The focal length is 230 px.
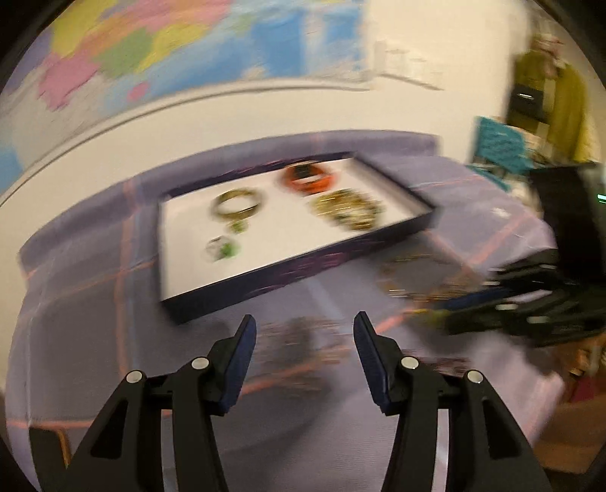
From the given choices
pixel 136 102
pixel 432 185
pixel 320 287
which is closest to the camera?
pixel 320 287

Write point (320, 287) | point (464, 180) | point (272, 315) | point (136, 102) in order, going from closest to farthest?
1. point (272, 315)
2. point (320, 287)
3. point (136, 102)
4. point (464, 180)

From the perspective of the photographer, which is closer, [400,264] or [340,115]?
[400,264]

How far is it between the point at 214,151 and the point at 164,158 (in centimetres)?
8.5

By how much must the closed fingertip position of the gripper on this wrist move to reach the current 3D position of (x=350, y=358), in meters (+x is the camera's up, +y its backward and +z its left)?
(-0.032, -0.017, -0.032)

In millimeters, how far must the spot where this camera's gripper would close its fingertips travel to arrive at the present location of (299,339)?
34

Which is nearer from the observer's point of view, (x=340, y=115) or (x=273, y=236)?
(x=273, y=236)

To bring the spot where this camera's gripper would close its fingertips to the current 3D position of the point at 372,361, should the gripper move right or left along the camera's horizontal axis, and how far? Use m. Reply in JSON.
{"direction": "right", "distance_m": 0.028}

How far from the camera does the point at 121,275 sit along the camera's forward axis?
188 mm

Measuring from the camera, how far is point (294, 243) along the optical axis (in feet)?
0.749

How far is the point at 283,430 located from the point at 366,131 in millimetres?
525

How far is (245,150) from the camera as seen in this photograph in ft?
1.134

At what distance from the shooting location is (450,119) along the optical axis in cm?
53.3

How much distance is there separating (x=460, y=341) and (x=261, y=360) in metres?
0.156

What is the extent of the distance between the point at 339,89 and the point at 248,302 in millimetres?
424

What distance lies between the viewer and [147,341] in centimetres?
14.5

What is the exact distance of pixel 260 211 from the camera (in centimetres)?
26.5

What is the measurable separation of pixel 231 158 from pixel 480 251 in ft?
1.272

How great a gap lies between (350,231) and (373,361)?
177mm

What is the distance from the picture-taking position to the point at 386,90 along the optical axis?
0.393 m

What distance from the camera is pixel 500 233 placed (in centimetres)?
25.5

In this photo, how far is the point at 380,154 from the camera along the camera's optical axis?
0.468m

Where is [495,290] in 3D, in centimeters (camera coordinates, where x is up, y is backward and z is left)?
(-2.1, -12.2, -13.6)

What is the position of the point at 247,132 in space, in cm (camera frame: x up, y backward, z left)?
(22.0, -34.4, 9.5)

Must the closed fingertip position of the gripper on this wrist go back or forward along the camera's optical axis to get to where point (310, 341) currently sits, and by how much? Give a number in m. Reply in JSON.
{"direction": "forward", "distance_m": 0.026}

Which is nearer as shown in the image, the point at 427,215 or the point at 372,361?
the point at 372,361

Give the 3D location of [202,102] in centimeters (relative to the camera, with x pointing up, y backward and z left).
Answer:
(24.7, -27.3, 15.8)
